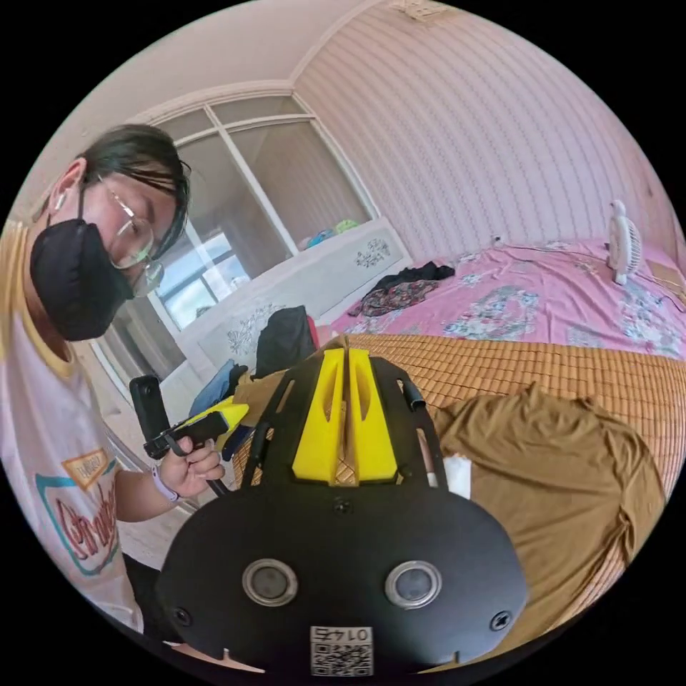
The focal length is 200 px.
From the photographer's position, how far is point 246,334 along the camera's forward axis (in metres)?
1.072

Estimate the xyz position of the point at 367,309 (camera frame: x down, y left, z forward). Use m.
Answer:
(-0.240, -0.154, 1.174)

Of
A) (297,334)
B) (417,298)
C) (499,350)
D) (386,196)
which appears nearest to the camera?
(499,350)

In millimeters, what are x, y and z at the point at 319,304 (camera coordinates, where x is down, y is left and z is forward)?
(-292, 146, 1291)

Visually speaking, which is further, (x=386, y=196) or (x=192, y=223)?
(x=386, y=196)

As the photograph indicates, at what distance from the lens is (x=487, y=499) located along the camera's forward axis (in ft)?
0.693

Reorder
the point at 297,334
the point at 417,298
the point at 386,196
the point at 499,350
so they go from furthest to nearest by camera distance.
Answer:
the point at 386,196 → the point at 417,298 → the point at 297,334 → the point at 499,350

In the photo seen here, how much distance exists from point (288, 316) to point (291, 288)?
1.890 ft

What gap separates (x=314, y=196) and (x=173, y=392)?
1875 millimetres

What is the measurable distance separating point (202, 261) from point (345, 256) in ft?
3.325

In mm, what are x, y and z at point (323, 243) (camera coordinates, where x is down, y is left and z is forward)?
(-742, 130, 1288)

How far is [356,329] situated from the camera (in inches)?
42.30

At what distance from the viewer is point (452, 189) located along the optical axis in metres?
1.004

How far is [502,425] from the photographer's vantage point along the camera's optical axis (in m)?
0.298

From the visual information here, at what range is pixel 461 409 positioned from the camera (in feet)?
1.263

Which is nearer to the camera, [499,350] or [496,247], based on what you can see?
[499,350]

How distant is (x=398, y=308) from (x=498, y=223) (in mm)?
1008

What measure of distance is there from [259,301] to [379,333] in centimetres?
71.6

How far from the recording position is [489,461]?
26.3cm

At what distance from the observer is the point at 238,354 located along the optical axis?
105.6cm

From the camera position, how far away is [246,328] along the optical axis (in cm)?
107.1

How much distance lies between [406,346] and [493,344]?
0.299 m

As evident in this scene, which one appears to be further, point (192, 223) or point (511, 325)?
point (192, 223)
